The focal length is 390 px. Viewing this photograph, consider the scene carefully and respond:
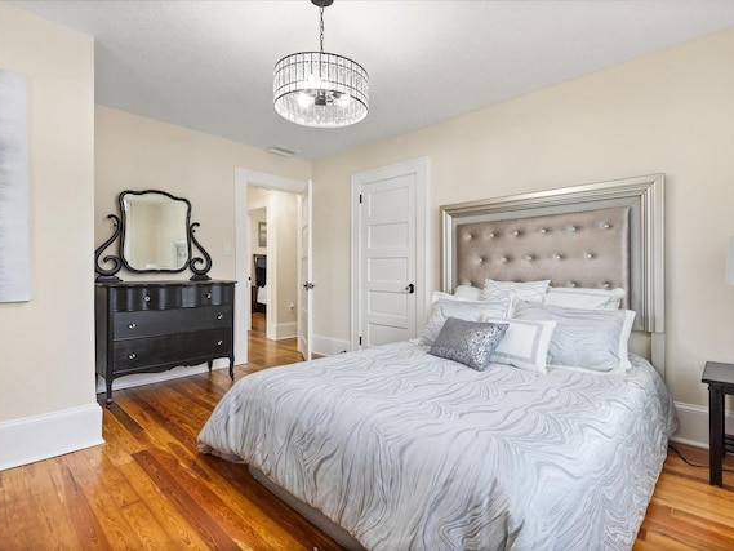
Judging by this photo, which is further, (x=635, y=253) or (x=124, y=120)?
(x=124, y=120)

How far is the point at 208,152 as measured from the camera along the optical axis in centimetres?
397

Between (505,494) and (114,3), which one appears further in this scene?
(114,3)

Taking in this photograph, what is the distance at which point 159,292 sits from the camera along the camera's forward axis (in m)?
3.20

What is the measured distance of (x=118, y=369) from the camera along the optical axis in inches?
119

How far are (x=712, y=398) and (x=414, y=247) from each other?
2.40 metres

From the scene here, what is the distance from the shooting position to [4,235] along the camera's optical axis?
2040 mm

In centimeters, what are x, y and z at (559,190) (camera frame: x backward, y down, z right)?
(-268, -59, 133)

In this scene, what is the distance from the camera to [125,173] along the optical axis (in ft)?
11.4

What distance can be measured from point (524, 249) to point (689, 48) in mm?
1487

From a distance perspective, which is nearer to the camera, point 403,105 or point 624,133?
point 624,133

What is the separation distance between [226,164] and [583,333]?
11.9 ft

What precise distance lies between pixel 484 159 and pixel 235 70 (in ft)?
6.50

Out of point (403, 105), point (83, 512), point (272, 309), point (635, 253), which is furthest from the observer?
point (272, 309)

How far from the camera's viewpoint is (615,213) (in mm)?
2452

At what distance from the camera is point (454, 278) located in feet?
10.8

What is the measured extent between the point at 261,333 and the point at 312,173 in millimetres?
2827

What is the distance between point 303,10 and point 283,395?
6.31ft

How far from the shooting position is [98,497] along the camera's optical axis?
180 centimetres

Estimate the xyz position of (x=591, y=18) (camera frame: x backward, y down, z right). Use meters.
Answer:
(-2.06, -1.37, 1.20)

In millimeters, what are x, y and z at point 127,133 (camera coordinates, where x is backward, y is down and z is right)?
(-3447, -1230, -2074)

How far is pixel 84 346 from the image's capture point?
232cm

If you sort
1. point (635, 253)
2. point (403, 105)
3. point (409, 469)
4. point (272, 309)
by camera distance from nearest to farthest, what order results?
point (409, 469) < point (635, 253) < point (403, 105) < point (272, 309)
